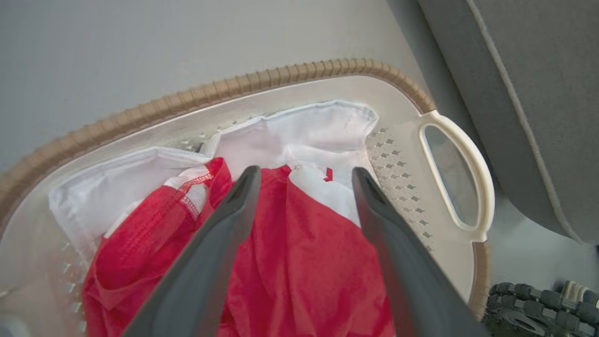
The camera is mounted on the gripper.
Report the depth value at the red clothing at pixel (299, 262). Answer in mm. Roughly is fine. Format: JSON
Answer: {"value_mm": 177}
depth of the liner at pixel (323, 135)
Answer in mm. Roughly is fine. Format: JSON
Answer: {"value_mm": 247}
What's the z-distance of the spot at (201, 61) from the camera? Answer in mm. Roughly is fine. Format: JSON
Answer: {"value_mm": 284}
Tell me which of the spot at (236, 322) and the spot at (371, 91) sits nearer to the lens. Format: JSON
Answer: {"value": "spot at (236, 322)"}
